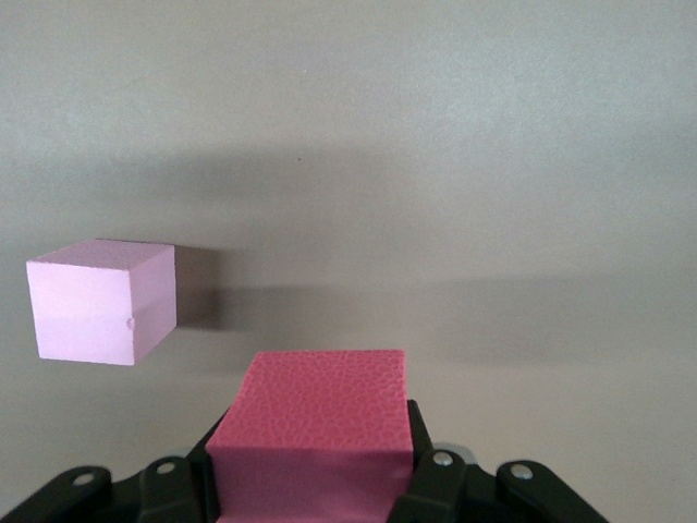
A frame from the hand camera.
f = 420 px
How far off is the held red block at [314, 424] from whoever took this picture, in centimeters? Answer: About 13.1 cm.
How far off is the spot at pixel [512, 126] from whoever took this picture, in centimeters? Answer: Estimated at 26.1 cm.
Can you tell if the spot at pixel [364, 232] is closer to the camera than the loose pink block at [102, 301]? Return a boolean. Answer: False
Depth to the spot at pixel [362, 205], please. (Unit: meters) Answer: It's roughly 0.280 m from the lens.
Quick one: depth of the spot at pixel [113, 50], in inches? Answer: 10.2 in, roughly.
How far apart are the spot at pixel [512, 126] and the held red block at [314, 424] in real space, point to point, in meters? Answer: Approximately 0.218 m.
